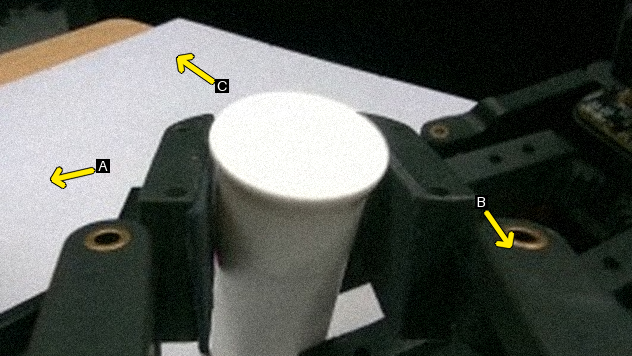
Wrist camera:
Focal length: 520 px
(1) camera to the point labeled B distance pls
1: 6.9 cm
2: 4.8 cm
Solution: 1: 6.9 cm
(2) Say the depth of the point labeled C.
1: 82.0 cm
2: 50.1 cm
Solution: 2: 50.1 cm
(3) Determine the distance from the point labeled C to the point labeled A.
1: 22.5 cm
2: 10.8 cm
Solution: 1: 22.5 cm
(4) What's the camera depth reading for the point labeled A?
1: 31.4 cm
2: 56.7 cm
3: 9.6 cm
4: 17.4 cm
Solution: 1: 31.4 cm
